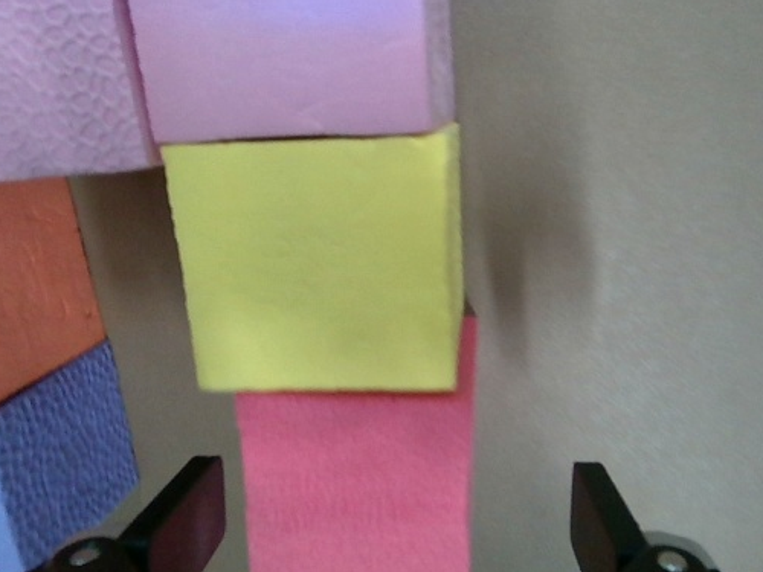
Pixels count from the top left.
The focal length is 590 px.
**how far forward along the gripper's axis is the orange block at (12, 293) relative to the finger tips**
1.2 centimeters

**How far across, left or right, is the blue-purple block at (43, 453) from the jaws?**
left: 10.9 centimeters

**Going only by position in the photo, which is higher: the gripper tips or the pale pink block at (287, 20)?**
the pale pink block at (287, 20)

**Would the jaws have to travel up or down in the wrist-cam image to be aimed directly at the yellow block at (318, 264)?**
up

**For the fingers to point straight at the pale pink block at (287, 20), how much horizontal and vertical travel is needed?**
left: 1.9 centimeters and up: 11.5 centimeters

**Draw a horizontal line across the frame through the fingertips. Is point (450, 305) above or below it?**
above

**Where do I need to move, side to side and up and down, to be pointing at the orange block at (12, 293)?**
left: 11.4 centimeters and up: 5.4 centimeters

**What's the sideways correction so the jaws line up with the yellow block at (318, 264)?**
left: 1.6 centimeters

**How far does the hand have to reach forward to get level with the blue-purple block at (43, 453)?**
1.4 centimeters

